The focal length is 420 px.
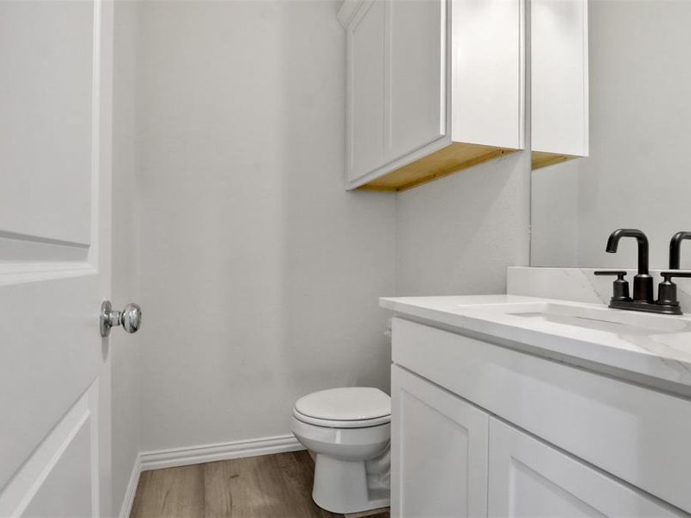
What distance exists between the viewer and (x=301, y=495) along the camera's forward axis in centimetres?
171

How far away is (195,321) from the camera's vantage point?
6.52 ft

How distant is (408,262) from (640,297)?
1266 millimetres

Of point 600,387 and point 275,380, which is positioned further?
point 275,380

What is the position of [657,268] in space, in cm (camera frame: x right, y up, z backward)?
(76, -2, -102)

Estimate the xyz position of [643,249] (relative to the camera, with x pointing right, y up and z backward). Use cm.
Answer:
(67, 2, -95)

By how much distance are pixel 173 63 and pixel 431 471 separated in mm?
1992

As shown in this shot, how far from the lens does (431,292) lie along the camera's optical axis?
193 cm

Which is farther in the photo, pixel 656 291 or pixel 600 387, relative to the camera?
pixel 656 291

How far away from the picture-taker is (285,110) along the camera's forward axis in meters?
2.14

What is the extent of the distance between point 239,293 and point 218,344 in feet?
0.87

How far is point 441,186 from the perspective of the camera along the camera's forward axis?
6.09 ft

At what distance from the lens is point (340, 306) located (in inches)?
87.3

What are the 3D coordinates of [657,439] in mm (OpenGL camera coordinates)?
(389, -225, -526)

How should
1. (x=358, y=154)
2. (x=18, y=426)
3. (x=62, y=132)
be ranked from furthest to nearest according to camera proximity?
(x=358, y=154) > (x=62, y=132) > (x=18, y=426)

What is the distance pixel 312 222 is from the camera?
2.17m

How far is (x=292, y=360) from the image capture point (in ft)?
7.01

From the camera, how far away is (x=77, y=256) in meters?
0.55

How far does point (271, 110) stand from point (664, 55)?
1.60 m

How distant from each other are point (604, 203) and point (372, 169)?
950 millimetres

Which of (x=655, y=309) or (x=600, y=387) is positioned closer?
(x=600, y=387)

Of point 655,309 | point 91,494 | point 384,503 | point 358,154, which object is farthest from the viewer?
point 358,154

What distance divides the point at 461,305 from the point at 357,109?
1.32 metres
